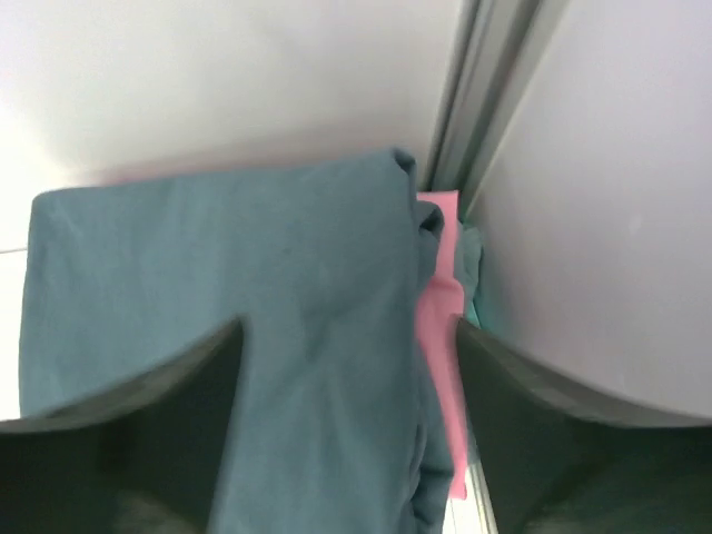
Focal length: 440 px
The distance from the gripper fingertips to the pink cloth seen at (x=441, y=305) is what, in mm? From the fingertips, the distance to the pink cloth seen at (x=441, y=305) comes to 70 millimetres.
